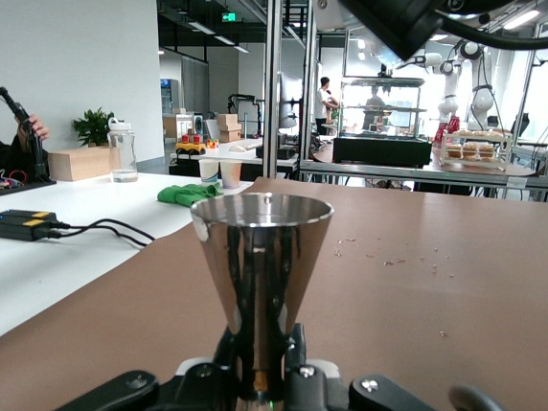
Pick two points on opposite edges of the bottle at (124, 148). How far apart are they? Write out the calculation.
Real size ≈ 7.7 cm
Endpoints: (109, 150), (133, 148)
Apparent size = √((133 − 109)² + (150 − 148)²) = 24 px
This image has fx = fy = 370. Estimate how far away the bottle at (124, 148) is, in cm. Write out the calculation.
Depth = focal length × real size / apparent size = 370 × 7.7 / 24 = 118.7 cm
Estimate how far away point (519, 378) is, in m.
0.365
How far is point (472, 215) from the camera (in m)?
0.985
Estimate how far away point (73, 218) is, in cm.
84.0
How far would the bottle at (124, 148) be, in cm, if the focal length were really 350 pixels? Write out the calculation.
Depth = focal length × real size / apparent size = 350 × 7.7 / 24 = 112.3 cm
